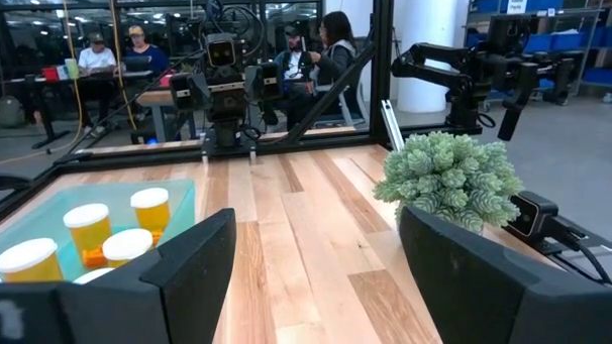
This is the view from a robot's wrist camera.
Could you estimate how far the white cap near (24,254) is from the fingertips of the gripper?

Looks like 336 mm.

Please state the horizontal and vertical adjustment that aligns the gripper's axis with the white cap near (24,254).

The gripper should go 264 mm to the left and 128 mm down.

